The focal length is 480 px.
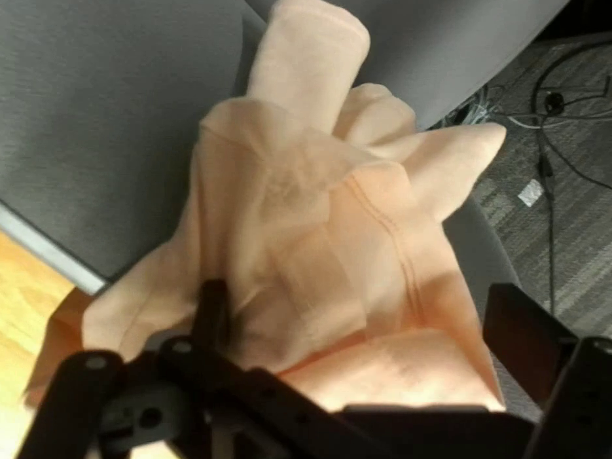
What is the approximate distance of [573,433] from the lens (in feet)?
0.272

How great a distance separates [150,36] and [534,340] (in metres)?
0.165

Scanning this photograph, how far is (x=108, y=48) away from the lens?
16.5 centimetres

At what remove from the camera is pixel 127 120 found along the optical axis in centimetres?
16.3

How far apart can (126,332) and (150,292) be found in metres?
0.015

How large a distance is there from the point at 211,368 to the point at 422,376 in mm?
72

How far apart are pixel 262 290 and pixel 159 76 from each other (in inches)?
3.58

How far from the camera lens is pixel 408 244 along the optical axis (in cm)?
16.5

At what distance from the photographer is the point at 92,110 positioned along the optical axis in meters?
0.156

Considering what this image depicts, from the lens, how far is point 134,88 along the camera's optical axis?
168mm

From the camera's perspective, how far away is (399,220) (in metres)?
0.166

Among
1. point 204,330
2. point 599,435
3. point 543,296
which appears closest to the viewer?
point 599,435

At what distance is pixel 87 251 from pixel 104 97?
0.053 m

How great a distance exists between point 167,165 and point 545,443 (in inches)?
5.48

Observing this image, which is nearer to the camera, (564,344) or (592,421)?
(592,421)

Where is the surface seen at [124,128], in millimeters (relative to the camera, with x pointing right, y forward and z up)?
(-63, 162, 35)

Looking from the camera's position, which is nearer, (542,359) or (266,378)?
(266,378)

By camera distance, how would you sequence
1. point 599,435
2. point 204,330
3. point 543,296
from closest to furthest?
point 599,435 < point 204,330 < point 543,296

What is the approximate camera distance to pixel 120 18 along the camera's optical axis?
0.172 metres

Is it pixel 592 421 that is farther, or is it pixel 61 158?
pixel 61 158

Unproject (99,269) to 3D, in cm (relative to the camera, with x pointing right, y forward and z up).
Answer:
(-6.7, 15.1, -1.3)

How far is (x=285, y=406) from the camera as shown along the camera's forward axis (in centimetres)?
8.7

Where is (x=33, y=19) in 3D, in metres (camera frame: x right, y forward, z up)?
(-0.088, 0.148, 0.067)
